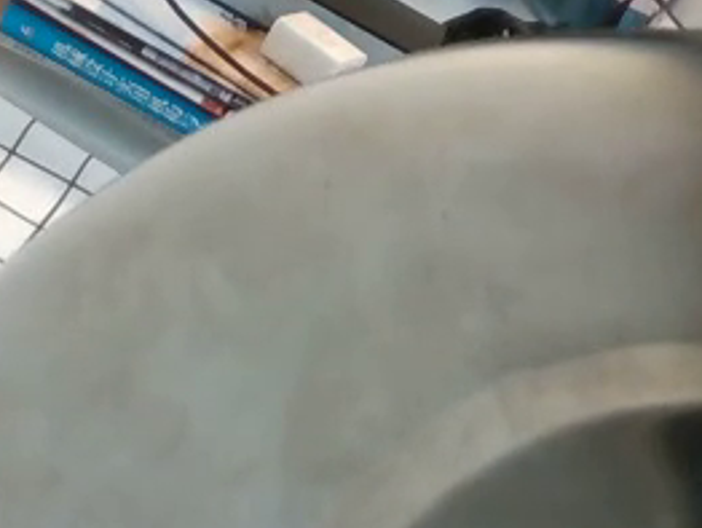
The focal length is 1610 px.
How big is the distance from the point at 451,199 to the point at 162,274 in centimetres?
3.4

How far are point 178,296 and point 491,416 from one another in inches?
1.47

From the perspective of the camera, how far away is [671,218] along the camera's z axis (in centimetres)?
18.9

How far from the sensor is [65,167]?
1.01 m

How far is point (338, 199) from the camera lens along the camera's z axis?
0.604 feet

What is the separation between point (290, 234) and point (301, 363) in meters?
0.01

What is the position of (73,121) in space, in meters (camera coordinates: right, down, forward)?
(-0.182, -0.094, 1.058)

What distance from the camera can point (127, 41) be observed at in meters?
1.09

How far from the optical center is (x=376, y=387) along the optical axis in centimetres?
17.9

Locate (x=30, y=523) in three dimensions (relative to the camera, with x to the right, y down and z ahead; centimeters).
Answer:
(-3.4, 2.7, 16.8)

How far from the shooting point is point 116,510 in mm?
170

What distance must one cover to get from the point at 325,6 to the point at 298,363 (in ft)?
3.50

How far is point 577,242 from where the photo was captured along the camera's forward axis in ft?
0.61

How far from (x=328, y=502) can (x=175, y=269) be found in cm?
3.1

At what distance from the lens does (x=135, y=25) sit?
1.11 metres

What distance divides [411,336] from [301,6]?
106.0 cm

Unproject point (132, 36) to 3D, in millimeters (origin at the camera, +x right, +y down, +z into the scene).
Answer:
(-148, -155, 1096)

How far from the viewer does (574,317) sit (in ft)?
0.61
